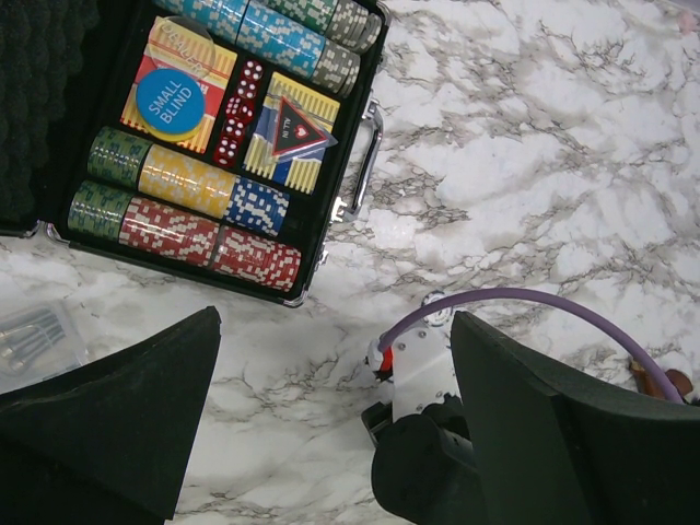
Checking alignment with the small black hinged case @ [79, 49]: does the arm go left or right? left
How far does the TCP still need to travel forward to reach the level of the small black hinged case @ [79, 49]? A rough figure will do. 23 centimeters
